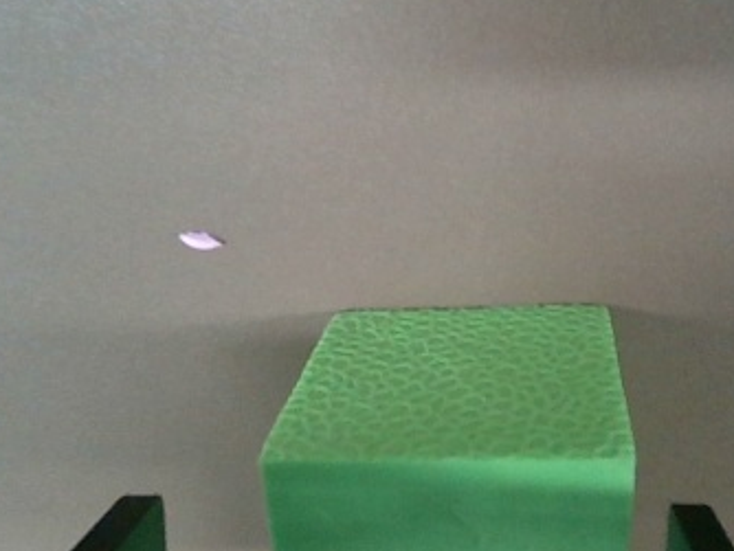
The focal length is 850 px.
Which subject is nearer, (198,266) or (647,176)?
(647,176)

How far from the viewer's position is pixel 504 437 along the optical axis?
0.13 metres

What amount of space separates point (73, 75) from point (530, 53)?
0.09 m

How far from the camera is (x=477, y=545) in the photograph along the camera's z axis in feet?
0.44

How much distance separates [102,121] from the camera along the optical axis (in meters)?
0.18

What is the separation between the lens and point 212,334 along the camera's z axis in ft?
0.65

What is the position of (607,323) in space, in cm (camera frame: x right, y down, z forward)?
(5.0, 1.0, 17.4)

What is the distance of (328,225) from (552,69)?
5.7cm

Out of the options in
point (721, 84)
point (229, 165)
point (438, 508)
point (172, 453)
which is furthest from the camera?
point (172, 453)

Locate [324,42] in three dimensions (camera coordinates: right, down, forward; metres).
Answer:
(-0.008, -0.047, 0.170)

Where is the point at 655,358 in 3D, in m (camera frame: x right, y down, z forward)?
(0.064, 0.019, 0.184)

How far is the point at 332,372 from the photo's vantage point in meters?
0.16

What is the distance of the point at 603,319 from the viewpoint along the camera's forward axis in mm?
174

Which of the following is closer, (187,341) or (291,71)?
(291,71)

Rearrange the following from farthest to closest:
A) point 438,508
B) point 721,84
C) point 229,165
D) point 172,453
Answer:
point 172,453 > point 229,165 > point 721,84 > point 438,508

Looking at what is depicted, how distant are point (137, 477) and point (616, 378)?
4.85 inches

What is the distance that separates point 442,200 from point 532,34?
3.9cm

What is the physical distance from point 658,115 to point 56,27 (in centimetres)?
12.3

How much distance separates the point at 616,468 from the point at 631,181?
6.7cm

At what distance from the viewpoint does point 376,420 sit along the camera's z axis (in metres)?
0.14

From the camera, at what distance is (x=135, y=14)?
0.17m

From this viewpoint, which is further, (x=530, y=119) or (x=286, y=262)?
(x=286, y=262)

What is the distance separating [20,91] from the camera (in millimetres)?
184
